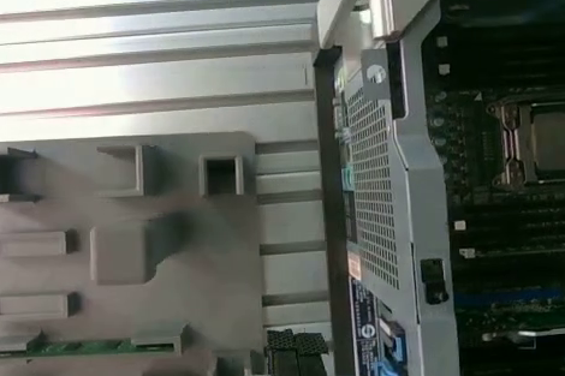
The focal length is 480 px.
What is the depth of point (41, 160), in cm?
36.5
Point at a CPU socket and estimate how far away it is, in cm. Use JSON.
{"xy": [557, 137], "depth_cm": 35.6}
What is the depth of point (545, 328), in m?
0.289
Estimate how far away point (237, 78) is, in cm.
37.7
